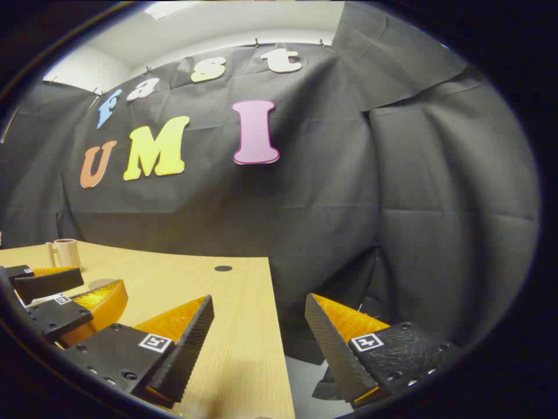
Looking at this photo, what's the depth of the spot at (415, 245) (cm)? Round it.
46

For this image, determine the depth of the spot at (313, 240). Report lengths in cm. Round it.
65

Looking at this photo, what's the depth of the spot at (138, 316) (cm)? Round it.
18

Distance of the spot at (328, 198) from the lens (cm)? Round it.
65

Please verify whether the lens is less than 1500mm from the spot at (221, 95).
Yes

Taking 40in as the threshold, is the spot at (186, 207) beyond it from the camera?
No

